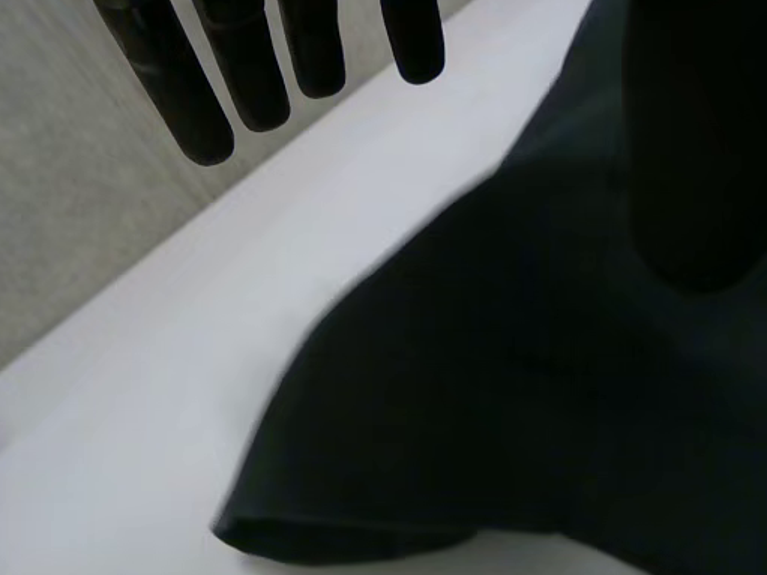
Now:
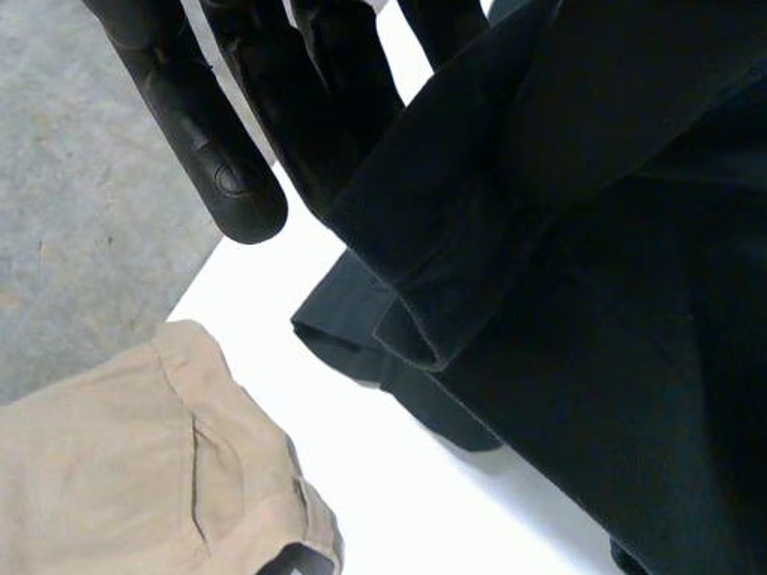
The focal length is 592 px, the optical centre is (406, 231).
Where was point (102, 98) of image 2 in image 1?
out of view
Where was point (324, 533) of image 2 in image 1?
out of view
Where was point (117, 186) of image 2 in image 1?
out of view
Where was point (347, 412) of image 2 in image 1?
out of view
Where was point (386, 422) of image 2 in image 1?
out of view
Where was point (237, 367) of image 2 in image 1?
out of view
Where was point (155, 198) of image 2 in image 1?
[1, 231]
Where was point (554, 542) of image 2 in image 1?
out of view
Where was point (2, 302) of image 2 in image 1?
out of view
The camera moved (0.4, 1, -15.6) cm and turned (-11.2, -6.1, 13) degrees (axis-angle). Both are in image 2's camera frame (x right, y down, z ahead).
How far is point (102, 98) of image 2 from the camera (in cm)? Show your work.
Same point in image 1: out of view, so can't triangulate
Depth ≈ 61.4 cm
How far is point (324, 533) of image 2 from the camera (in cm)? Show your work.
Same point in image 1: out of view, so can't triangulate
Depth ≈ 27.1 cm
